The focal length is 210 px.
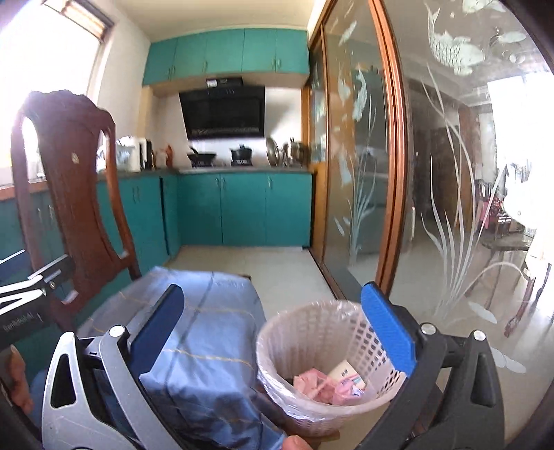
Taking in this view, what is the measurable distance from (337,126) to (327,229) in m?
0.755

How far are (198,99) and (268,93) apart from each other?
0.826m

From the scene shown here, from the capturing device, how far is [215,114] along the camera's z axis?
79.07 inches

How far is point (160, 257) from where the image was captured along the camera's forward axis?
1.508 metres

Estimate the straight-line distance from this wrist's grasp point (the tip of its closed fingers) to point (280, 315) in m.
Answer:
0.302

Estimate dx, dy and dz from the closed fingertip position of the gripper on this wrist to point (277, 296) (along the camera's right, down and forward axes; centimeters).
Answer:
(1.8, 43.2, 120.9)

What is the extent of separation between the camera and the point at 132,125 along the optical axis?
1.667 meters

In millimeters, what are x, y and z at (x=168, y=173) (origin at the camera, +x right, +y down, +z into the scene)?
(-892, -433, 1606)

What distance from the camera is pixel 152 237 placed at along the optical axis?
54.70 inches

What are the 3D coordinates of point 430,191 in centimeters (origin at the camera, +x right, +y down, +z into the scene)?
(46.0, -9.6, 50.2)

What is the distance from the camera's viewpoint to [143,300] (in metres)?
0.491

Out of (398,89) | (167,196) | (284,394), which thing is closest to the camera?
(284,394)

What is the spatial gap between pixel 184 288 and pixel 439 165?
2.698 feet

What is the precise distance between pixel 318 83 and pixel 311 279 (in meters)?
1.775

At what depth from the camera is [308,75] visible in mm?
1793

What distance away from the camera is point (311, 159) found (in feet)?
7.248

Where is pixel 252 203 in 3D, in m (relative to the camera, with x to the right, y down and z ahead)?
(-0.196, -0.196, 1.955)

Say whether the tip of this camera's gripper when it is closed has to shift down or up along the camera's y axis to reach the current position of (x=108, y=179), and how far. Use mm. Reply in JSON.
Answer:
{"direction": "up", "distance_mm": 180}

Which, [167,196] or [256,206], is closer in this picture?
[167,196]

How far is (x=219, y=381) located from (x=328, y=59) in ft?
6.138

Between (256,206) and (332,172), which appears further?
(256,206)

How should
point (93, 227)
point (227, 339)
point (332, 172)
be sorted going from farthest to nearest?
point (332, 172), point (93, 227), point (227, 339)

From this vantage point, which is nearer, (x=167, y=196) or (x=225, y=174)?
(x=167, y=196)

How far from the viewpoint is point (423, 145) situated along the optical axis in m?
0.504

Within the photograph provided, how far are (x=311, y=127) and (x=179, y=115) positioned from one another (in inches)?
62.26

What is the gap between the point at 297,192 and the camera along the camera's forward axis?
1.960m

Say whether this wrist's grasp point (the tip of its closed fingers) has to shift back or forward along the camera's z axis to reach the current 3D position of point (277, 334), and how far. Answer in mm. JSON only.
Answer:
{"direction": "forward", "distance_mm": 239}
